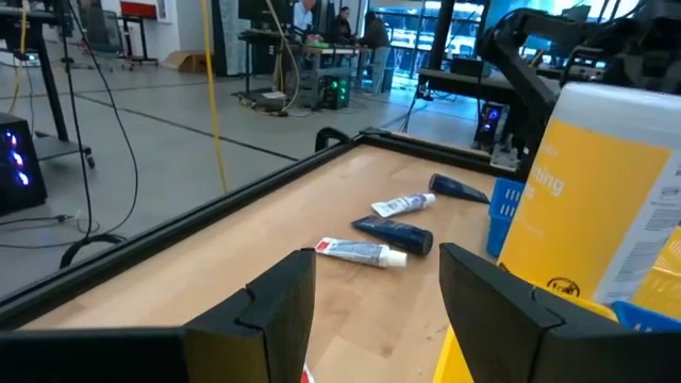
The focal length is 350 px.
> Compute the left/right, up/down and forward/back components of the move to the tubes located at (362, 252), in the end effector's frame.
Right: 0.4 in, down: 5.2 in, forward: 9.3 in.
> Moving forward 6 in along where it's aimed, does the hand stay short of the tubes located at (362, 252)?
Yes.
